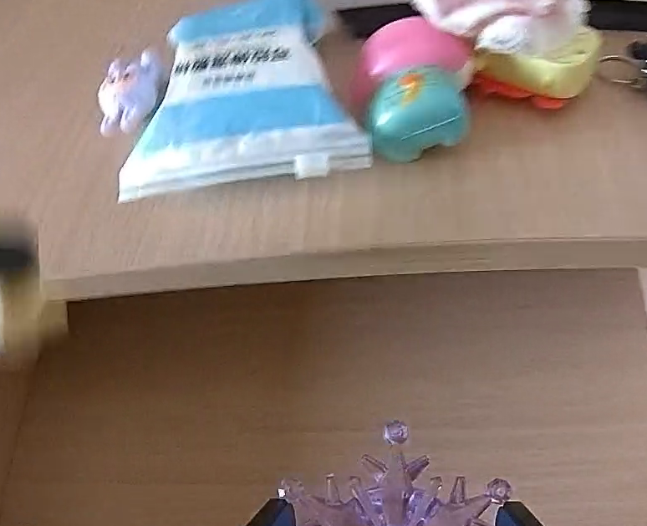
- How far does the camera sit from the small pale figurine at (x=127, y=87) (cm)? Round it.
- The small pale figurine at (x=127, y=87) sits about 28cm away.
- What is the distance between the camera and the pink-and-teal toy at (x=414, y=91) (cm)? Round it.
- Roughly 23cm.
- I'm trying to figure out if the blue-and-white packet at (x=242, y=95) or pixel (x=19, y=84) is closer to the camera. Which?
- The blue-and-white packet at (x=242, y=95) is closest.
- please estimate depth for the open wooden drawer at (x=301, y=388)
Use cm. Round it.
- Looks like 31cm.
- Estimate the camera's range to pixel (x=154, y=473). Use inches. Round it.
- The camera is 12in from pixel (x=154, y=473).
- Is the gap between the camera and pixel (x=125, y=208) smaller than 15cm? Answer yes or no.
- no
